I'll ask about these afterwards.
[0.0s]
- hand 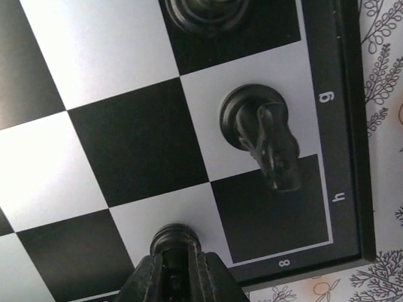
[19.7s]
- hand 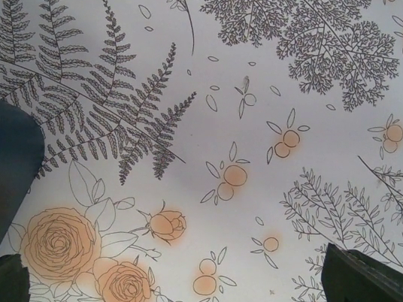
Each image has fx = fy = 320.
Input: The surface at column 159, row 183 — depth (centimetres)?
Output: 17.0 cm
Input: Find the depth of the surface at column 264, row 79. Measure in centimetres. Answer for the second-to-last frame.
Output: 8.6 cm
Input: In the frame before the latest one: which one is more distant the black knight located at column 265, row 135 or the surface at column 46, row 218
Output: the surface at column 46, row 218
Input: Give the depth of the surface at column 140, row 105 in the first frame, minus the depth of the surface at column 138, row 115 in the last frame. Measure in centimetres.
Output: -8.3 cm
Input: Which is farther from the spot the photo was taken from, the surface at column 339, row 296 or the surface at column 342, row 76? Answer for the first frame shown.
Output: the surface at column 339, row 296
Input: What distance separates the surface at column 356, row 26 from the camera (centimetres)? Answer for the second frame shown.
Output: 18.7 cm
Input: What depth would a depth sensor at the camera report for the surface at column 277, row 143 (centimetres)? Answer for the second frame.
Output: 18.0 cm
